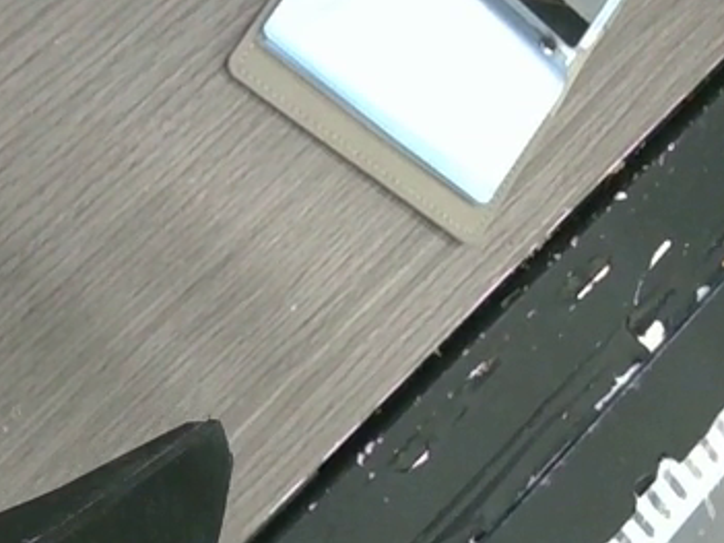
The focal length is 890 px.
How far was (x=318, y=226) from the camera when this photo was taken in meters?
0.313

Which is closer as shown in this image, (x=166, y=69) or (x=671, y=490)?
(x=166, y=69)

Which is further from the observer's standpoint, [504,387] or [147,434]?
[504,387]

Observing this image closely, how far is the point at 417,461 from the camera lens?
1.071 feet

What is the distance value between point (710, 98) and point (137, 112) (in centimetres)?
22.5

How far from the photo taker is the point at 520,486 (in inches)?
13.29

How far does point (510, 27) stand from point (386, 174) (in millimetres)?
69

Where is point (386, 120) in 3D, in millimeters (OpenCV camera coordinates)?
(10, -51, 310)

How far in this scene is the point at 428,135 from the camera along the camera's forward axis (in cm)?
31.3

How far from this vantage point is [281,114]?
0.308 m

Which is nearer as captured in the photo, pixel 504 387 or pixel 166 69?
pixel 166 69

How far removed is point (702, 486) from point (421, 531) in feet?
0.419

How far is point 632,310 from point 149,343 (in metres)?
0.184

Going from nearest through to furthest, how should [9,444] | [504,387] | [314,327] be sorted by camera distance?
[9,444] → [314,327] → [504,387]

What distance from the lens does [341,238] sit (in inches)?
12.43

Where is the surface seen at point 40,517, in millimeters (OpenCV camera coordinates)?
(-35, 27, 103)

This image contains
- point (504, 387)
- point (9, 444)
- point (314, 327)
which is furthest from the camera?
point (504, 387)

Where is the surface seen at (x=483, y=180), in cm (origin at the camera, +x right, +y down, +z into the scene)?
(4.5, -3.2, 32.0)

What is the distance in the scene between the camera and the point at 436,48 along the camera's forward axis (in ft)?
1.024

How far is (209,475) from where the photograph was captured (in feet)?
0.461

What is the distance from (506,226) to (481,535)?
0.118 metres

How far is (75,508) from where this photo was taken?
10.4cm

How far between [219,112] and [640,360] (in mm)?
187
